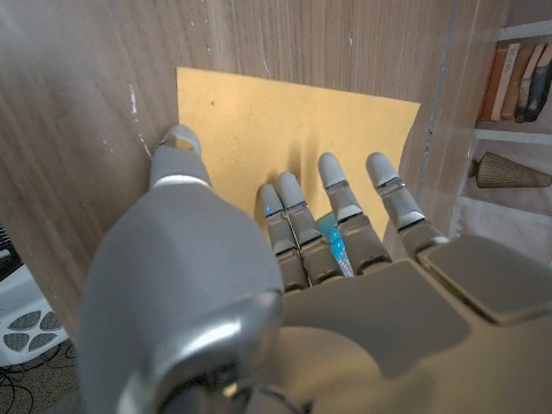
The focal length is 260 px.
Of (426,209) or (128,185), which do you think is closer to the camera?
(128,185)

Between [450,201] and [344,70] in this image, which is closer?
[344,70]

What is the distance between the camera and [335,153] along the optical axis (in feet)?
0.804

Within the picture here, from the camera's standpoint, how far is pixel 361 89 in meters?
0.247

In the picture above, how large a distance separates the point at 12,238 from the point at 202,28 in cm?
12.5

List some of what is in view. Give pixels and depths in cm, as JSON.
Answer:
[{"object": "felt sheet", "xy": [261, 115], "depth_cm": 17.6}]

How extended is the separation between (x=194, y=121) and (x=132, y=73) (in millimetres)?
35

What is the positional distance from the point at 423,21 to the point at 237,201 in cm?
29.3

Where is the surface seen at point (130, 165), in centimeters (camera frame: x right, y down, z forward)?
(-7.3, -1.9, 12.9)

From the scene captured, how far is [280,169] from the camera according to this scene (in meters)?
0.201

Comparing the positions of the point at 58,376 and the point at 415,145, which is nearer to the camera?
the point at 415,145

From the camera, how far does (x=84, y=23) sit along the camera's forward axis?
10.5 centimetres

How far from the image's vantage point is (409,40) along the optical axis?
0.283m

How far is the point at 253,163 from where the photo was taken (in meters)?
0.182

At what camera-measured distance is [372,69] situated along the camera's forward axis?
0.816ft

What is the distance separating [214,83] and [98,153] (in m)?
0.069

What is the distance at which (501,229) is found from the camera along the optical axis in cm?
58.7

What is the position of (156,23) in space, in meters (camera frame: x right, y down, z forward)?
(-0.055, -0.078, 0.121)
